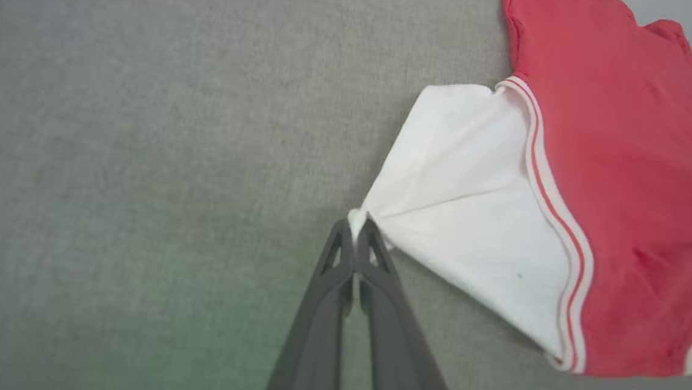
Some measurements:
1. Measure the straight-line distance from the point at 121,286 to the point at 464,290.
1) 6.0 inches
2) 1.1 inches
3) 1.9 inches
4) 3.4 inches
1
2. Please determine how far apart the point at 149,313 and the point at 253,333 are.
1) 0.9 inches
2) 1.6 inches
2
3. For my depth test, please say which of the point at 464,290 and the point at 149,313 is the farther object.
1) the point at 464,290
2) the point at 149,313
1
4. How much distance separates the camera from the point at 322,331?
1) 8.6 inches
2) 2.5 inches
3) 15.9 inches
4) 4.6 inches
2
